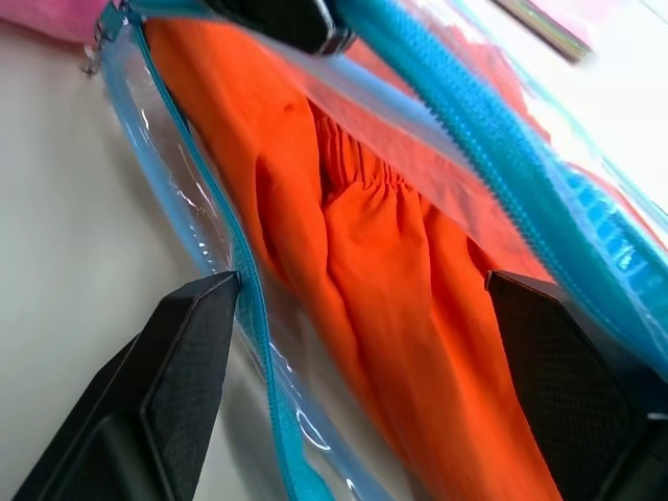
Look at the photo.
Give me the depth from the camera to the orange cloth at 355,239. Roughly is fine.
Roughly 13 cm.
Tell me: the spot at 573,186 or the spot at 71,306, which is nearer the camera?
The spot at 573,186.
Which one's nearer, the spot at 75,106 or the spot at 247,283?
The spot at 247,283.
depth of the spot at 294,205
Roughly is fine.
Roughly 12 cm.
